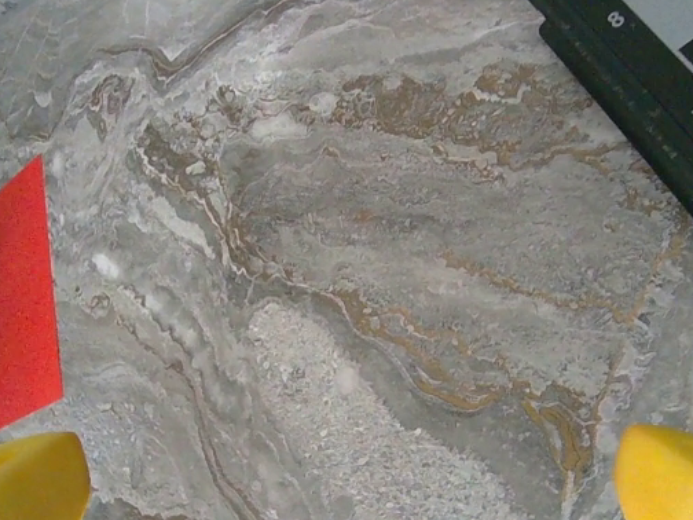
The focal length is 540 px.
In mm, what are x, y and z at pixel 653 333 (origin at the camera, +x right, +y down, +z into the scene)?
(103, 25, 178)

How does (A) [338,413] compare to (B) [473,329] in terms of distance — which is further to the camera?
(A) [338,413]

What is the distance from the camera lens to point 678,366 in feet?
0.57

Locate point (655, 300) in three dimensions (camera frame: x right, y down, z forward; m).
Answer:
(0.104, 0.014, 0.180)

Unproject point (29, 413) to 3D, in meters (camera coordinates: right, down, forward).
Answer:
(-0.225, 0.109, 0.379)

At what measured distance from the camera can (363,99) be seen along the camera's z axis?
0.26m

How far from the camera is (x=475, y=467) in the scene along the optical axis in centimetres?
20.5

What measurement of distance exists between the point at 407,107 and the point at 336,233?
66 millimetres

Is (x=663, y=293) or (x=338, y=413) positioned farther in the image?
(x=338, y=413)

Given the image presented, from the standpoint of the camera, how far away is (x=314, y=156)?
268mm

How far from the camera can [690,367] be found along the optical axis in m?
0.17

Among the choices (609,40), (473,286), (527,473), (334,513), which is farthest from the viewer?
(334,513)

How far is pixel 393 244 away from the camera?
0.778ft

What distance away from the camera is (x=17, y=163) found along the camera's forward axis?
0.44 metres

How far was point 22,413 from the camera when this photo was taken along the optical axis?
0.38 meters

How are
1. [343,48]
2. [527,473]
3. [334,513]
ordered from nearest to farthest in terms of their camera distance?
[527,473]
[334,513]
[343,48]

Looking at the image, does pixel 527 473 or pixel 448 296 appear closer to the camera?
pixel 527 473

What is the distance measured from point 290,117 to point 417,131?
3.00 inches

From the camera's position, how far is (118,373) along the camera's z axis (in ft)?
1.08

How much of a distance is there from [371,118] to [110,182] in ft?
0.67

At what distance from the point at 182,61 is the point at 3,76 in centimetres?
25.3

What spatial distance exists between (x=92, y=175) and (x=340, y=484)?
27.5cm

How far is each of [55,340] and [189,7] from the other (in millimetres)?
244
